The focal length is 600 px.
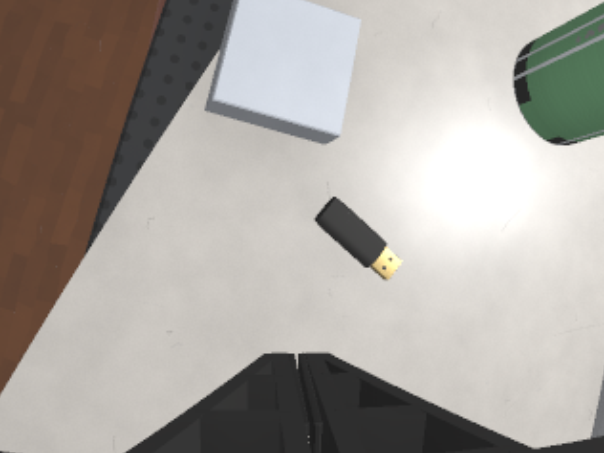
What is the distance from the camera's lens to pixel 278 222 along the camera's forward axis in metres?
0.280

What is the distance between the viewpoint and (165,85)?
0.879ft

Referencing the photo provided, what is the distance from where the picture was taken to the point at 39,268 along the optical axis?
3.371 ft

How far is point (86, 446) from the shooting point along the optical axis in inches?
9.73

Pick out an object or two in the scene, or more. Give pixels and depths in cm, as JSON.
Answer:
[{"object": "plug", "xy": [358, 237], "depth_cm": 28.2}, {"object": "box", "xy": [285, 64], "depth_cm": 26.3}]

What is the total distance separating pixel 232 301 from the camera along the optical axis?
0.890ft

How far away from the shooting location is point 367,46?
0.300 metres

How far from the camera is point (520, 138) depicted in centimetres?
32.7
